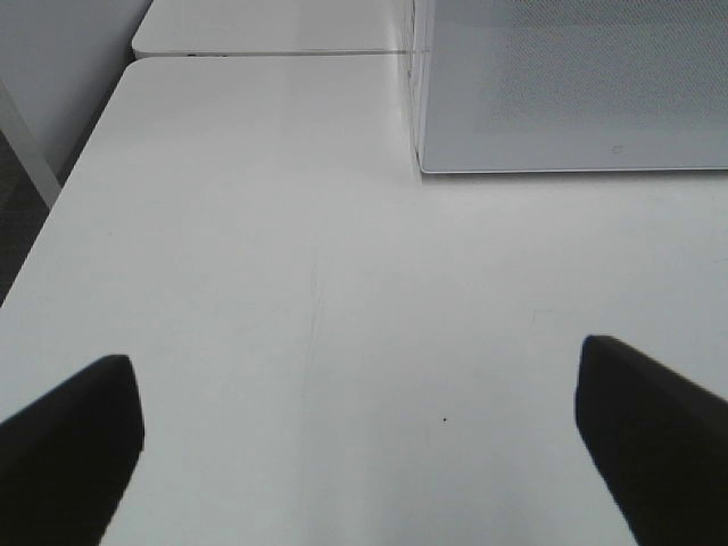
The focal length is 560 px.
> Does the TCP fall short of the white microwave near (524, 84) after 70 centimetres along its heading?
No
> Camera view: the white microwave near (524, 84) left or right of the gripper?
right
